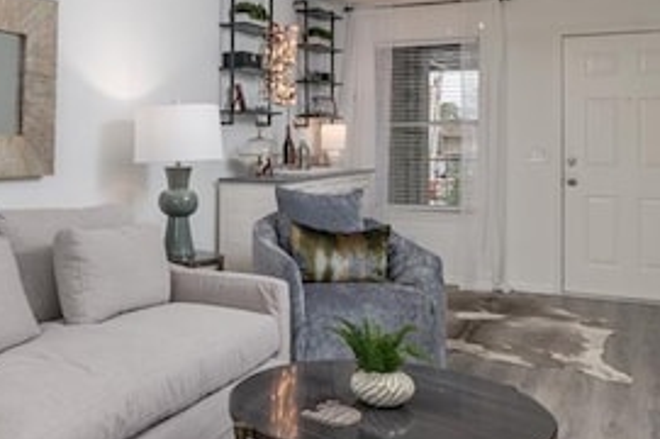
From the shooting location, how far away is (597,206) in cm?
643

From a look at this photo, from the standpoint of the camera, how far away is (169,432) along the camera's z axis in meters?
2.47

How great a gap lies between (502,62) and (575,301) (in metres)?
1.82

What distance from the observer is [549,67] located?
6414 millimetres

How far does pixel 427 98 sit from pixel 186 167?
9.58 ft

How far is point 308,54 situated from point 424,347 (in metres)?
2.91

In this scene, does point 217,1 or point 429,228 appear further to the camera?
point 429,228

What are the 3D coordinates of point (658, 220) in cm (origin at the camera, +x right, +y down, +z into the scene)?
(229, -2, 631)

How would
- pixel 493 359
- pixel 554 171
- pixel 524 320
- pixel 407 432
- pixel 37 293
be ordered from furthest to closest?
pixel 554 171, pixel 524 320, pixel 493 359, pixel 37 293, pixel 407 432

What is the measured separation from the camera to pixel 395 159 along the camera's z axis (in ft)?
21.9

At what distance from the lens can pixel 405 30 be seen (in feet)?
21.2

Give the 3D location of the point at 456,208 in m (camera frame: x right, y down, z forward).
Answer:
(0.94, -0.10, 6.56)

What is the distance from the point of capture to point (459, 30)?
6331 millimetres

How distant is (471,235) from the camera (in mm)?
6321

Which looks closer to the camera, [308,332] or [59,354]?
[59,354]

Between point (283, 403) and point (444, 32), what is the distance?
15.4ft

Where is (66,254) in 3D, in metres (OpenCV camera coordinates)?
(-0.96, 0.13, 2.84)

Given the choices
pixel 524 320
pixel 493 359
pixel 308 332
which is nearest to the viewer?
pixel 308 332

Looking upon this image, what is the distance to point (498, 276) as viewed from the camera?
252 inches

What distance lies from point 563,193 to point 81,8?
4157mm

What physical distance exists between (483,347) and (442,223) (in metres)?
1.95

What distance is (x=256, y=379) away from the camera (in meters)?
2.45

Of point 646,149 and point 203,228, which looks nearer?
point 203,228
